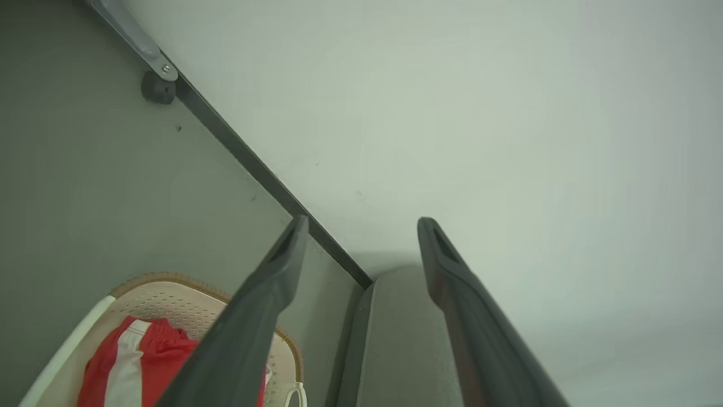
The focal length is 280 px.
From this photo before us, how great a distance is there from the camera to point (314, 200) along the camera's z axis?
69.7 cm

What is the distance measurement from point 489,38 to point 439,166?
0.242 m

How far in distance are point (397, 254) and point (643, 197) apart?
1.814 feet

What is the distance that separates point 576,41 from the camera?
419 mm

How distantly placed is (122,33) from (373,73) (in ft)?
1.481

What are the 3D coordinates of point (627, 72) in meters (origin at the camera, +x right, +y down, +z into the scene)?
(0.439, -0.241, 0.428)

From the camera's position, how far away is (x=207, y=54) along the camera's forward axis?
51.8 cm

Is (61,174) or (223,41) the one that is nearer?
(61,174)

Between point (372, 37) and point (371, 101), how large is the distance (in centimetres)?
10.7

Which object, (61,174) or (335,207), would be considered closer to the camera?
(61,174)

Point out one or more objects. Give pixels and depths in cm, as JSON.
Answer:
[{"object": "clothing", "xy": [150, 361], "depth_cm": 33.5}]

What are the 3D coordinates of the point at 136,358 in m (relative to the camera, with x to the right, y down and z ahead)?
(-0.279, 0.175, 0.326)

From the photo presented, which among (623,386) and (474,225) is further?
(623,386)

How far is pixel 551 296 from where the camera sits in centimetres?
76.0

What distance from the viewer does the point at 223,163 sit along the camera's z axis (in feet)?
2.142

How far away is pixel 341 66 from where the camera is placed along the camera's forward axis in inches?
19.72

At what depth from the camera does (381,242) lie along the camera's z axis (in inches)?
29.28

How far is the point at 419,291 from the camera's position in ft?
2.436
